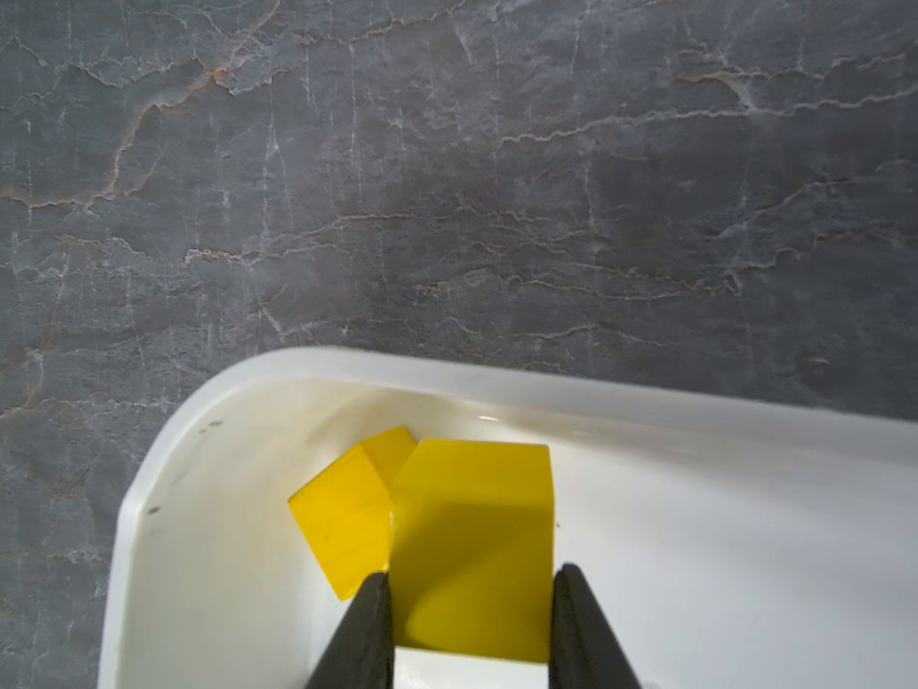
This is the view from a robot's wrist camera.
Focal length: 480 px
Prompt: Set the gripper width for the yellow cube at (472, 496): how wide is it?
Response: about 2.9 centimetres

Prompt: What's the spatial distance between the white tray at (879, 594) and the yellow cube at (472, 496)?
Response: about 11.6 centimetres

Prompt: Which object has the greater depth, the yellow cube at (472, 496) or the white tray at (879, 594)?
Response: the white tray

